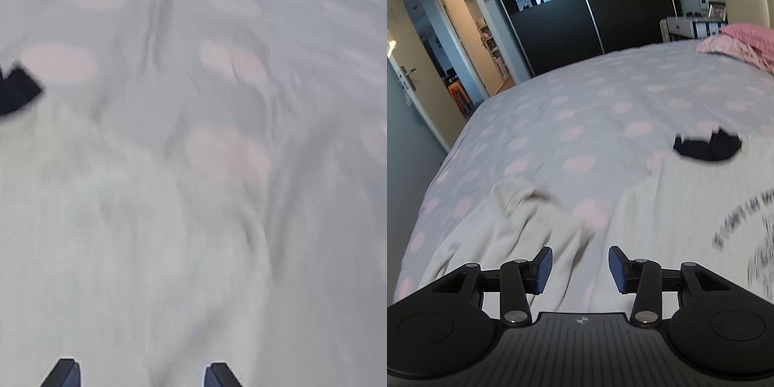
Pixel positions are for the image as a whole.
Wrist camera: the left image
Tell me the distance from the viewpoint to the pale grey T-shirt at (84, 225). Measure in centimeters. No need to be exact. About 35 cm.
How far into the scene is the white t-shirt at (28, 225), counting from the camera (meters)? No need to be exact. About 0.34 m.
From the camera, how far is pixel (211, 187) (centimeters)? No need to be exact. About 41 cm.
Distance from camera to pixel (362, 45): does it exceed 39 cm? Yep.
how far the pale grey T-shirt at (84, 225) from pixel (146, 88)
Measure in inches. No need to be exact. About 7 in.
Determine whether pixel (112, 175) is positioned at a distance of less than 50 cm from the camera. Yep.
